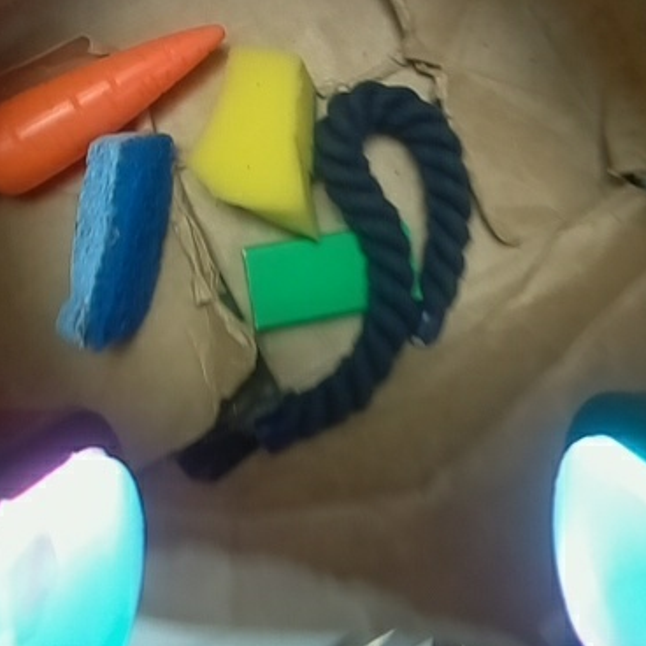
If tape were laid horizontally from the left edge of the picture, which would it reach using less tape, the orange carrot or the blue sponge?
The orange carrot.

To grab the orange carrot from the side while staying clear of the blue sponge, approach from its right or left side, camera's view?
Left.

